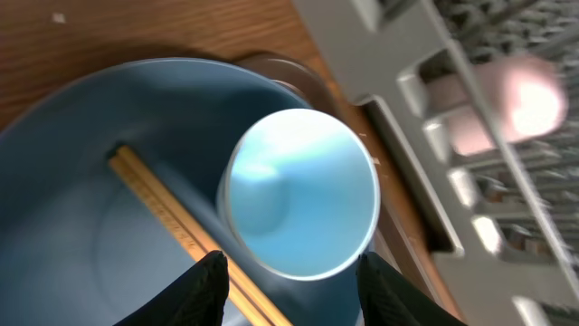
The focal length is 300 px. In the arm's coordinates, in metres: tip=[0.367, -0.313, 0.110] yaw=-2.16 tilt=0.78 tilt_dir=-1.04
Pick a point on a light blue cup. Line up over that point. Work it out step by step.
Light blue cup: at (298, 193)
Going straight down, the gripper lands at: (262, 259)
Gap right in the picture: about 0.044 m
Gap up in the picture: about 0.037 m
Picture right, in the arm's axes = (cos(yaw), sin(yaw)) = (cos(-2.16), sin(-2.16)) = (-0.556, -0.831)
Picture up, in the arm's axes = (-sin(yaw), cos(yaw)) = (0.831, -0.556)
Move = gap right * picture right + gap up * picture up = 0.044 * (-0.556, -0.831) + 0.037 * (0.831, -0.556) = (0.006, -0.057) m
Target = tip + move = (0.367, -0.313) + (0.006, -0.057) = (0.373, -0.370) m
Length of the move = sqrt(0.006^2 + (-0.057)^2) = 0.057 m
Already lined up (within 0.02 m)? 0.057 >= 0.02, so no
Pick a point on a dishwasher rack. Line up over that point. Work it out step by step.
Dishwasher rack: at (513, 286)
Going straight down, the gripper lands at: (262, 259)
Gap right in the picture: about 0.202 m
Gap up in the picture: about -0.027 m
Picture right, in the arm's axes = (cos(yaw), sin(yaw)) = (cos(-2.16), sin(-2.16)) = (-0.556, -0.831)
Picture up, in the arm's axes = (-sin(yaw), cos(yaw)) = (0.831, -0.556)
Move = gap right * picture right + gap up * picture up = 0.202 * (-0.556, -0.831) + (-0.027) * (0.831, -0.556) = (-0.135, -0.153) m
Target = tip + move = (0.367, -0.313) + (-0.135, -0.153) = (0.232, -0.466) m
Length of the move = sqrt((-0.135)^2 + (-0.153)^2) = 0.204 m
Already lined up (within 0.02 m)? 0.204 >= 0.02, so no
